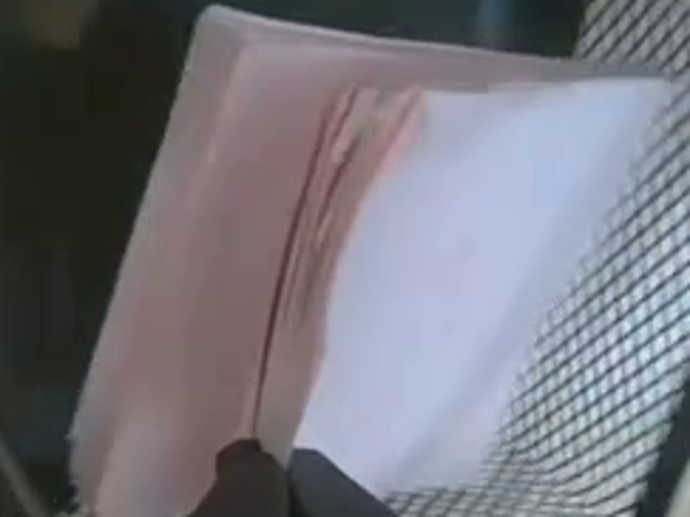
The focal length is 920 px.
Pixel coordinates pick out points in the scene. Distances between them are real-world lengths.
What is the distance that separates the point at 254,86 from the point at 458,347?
0.044 metres

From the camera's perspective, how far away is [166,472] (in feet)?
0.386

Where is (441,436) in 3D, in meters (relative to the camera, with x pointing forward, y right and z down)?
(0.130, 0.013, 0.025)

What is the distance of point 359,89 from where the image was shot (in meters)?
0.107

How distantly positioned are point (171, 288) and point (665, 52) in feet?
0.293

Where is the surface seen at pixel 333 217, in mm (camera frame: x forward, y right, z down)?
(106, -2, -4)

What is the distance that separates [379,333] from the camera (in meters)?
0.115

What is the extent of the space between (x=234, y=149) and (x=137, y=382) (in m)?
0.032

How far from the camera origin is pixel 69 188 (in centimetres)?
13.3

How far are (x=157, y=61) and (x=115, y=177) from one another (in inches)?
0.71

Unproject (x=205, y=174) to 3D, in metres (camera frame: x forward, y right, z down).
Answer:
(0.106, -0.016, -0.010)

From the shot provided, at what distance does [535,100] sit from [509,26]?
5.3cm

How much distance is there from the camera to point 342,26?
146mm

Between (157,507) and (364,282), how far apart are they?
1.63 inches

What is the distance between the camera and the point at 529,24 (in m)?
0.166

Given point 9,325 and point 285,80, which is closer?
point 285,80

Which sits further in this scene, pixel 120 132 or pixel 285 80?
pixel 120 132

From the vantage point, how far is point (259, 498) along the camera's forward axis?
8.6cm

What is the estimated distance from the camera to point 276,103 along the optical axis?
0.343 feet

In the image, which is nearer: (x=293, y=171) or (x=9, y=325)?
(x=293, y=171)

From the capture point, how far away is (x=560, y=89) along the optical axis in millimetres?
119
